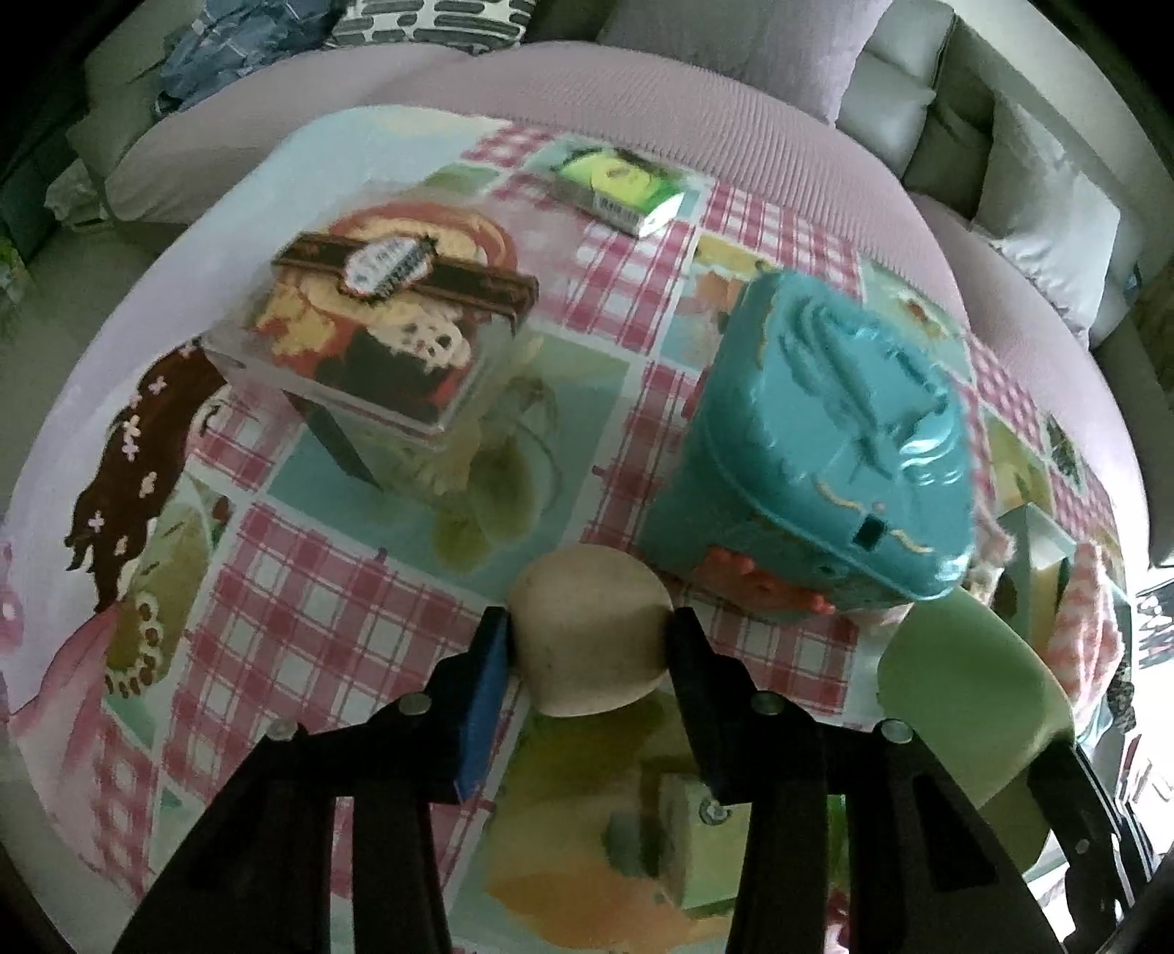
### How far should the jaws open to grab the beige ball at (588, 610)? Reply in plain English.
Somewhere near 1.7 in.

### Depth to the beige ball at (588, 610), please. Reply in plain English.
I'd say 4.6 in.

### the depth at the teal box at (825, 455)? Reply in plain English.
It's roughly 3.2 in from the lens.

